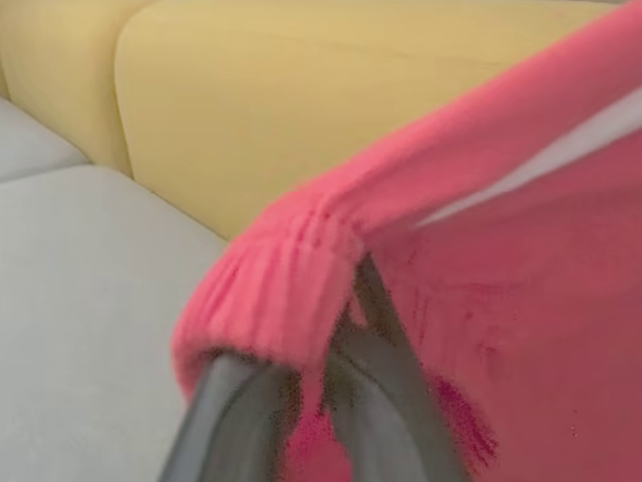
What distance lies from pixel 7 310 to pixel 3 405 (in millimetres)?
197

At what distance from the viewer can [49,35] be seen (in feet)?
5.608

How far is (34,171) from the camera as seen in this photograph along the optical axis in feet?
4.587

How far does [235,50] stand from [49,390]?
0.544 metres

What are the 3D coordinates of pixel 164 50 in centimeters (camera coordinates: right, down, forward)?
(-28.0, -34.2, 116.4)

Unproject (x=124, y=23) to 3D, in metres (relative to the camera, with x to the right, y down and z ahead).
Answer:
(-0.433, -0.478, 1.417)

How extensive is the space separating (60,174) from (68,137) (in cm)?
50.6

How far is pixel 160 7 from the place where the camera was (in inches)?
51.21

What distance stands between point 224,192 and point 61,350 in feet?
1.412

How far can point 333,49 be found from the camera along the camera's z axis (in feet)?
2.594

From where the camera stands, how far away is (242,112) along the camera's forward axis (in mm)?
954

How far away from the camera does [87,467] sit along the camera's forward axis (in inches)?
22.72

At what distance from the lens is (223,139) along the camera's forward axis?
103.1 cm

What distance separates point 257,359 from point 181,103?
110.9 centimetres

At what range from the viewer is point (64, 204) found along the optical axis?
3.847 feet

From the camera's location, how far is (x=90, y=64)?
1.481 m

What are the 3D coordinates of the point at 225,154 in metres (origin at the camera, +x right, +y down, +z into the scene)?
(-0.150, -0.138, 1.037)
